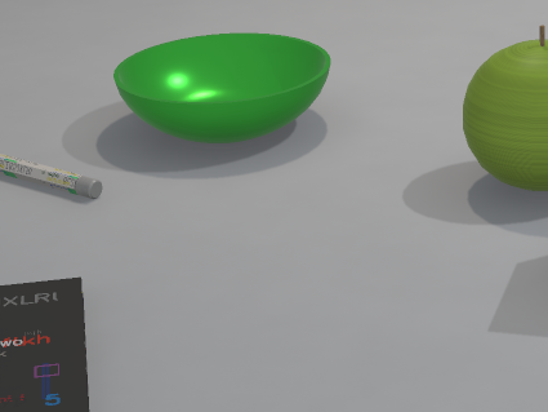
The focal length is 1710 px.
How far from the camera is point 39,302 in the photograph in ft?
2.556

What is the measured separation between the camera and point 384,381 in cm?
71.3

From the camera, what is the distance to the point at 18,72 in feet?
3.664

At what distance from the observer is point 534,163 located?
851mm

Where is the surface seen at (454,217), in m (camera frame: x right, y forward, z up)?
(0.090, 0.862, -0.006)

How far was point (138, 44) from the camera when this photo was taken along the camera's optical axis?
45.56 inches

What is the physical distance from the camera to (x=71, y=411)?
68.6 centimetres

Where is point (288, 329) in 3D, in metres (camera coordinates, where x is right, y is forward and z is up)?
(0.006, 0.760, -0.055)

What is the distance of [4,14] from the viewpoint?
124.3cm

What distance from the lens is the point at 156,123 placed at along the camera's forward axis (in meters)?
0.956

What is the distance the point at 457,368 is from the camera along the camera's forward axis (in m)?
0.720

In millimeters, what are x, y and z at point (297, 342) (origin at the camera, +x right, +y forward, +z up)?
(10, 749, -60)
